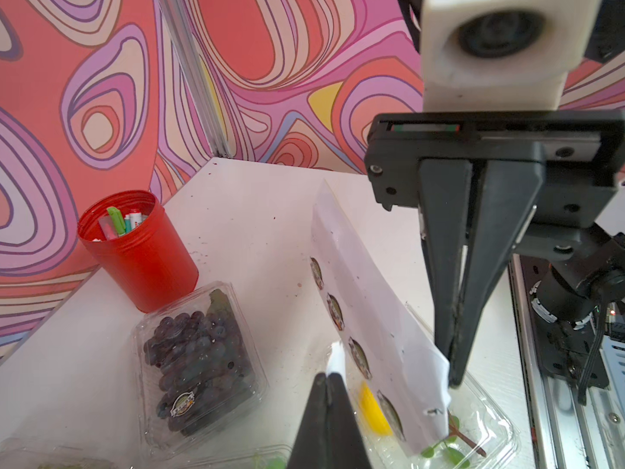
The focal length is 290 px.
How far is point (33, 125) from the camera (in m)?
0.463
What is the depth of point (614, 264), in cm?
30.7
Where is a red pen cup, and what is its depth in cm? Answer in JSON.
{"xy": [147, 260], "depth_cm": 41.4}
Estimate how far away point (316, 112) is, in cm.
69.8
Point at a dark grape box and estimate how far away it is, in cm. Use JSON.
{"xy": [201, 380], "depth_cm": 32.3}
